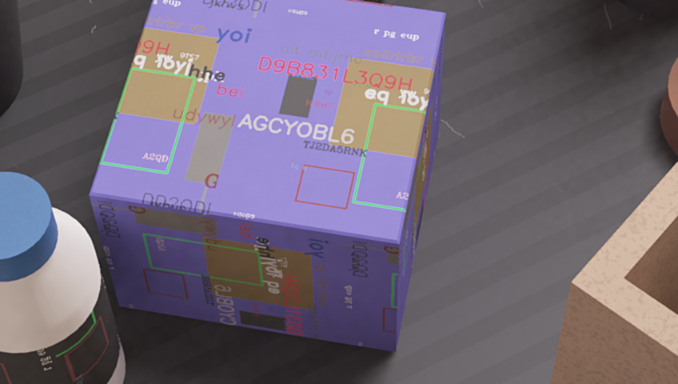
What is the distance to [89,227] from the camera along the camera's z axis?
1.933 feet

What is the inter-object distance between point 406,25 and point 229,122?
0.229 feet

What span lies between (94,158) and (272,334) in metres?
0.101

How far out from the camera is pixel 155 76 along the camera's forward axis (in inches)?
20.98

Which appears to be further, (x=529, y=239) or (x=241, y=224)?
(x=529, y=239)

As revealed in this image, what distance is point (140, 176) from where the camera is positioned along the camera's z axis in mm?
512

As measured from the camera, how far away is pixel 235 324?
0.565 meters

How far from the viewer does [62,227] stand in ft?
1.607

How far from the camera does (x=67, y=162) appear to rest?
1.984 ft

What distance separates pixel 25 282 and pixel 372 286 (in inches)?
4.44

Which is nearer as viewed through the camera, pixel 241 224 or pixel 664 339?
pixel 664 339

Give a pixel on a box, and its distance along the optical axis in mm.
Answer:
[273,165], 513 mm

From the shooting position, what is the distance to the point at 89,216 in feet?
1.941

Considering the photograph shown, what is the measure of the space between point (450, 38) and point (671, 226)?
25.4 cm

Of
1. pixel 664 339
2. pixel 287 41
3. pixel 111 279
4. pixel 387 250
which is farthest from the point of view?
pixel 111 279

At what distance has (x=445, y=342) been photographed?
0.562m

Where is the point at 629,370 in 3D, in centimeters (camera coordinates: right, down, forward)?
(7.0, 4.3, 38.9)

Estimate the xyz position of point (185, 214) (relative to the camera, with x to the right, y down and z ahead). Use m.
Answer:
(-0.048, 0.007, 0.508)
